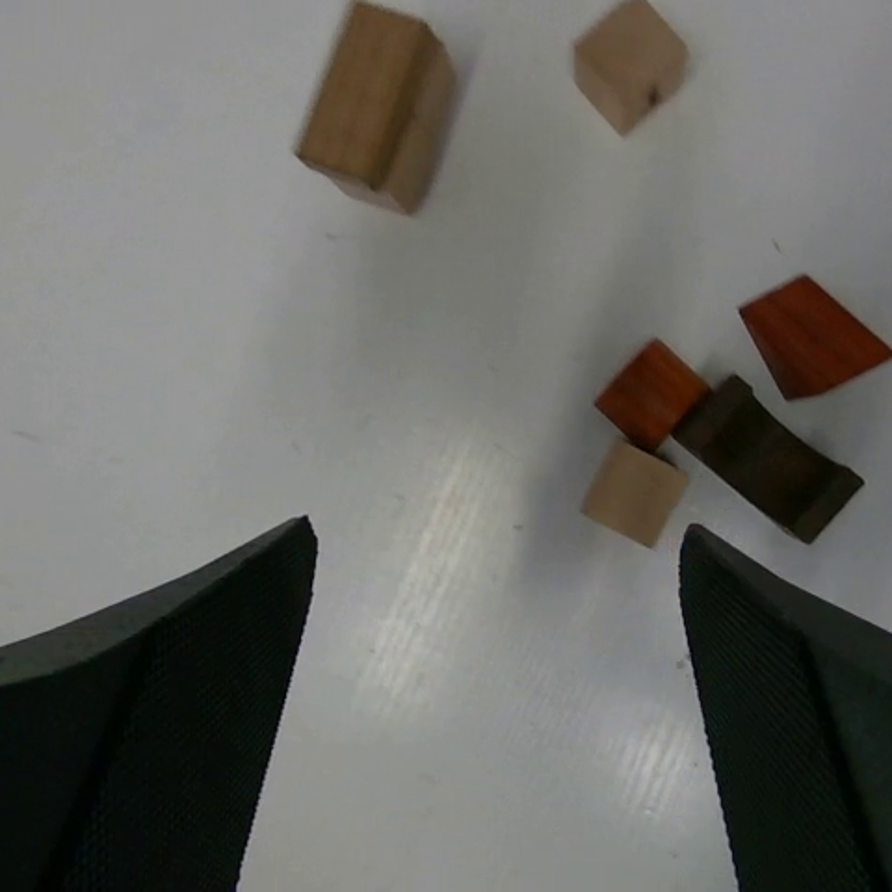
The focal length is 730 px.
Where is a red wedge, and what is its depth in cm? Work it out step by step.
Location: (811, 341)
Edges: (763, 361), (850, 314)
Apparent size = sqrt((850 - 763)**2 + (361 - 314)**2) = 99 px
Physical size ~ 3.4 cm
Distance = focal length * physical size / apparent size = 730 * 3.4 / 99 = 25.1 cm
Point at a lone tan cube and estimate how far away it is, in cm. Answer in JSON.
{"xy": [630, 65], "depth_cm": 25.7}
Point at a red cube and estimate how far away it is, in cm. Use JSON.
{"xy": [651, 394], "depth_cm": 26.9}
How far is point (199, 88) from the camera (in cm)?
30.7
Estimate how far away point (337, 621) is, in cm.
30.2
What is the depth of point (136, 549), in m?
0.312
